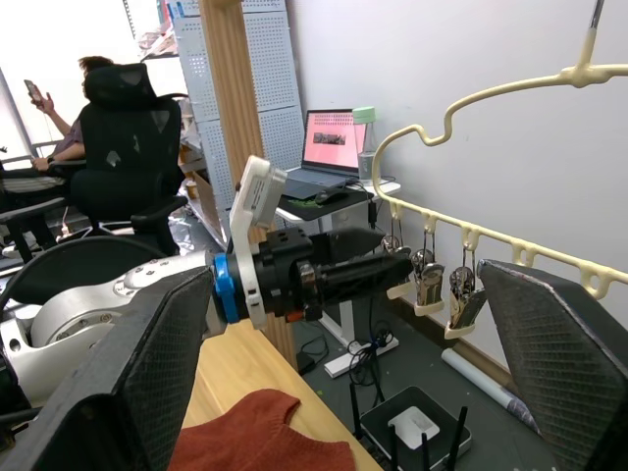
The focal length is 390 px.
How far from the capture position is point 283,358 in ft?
1.67

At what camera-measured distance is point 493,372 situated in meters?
1.19

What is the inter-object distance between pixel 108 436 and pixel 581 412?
81mm

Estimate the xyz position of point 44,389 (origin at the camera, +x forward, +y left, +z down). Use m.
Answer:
(0.211, 0.151, 0.087)

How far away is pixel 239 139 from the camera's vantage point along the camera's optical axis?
469 mm

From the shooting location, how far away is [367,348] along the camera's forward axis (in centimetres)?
131.9

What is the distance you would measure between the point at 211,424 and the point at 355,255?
27.0cm

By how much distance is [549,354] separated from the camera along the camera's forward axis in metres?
0.08

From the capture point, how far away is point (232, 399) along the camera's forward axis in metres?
0.45

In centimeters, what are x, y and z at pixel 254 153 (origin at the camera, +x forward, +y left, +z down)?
(48.0, 7.6, -10.1)

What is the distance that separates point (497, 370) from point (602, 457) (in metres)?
1.28

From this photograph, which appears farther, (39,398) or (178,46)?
(178,46)

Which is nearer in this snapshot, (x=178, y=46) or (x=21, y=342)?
(x=21, y=342)

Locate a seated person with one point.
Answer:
(73, 143)

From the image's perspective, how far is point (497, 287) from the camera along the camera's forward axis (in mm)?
97

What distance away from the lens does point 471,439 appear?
1.05m

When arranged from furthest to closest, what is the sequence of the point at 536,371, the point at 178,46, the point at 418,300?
1. the point at 178,46
2. the point at 418,300
3. the point at 536,371

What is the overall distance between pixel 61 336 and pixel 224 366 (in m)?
0.31
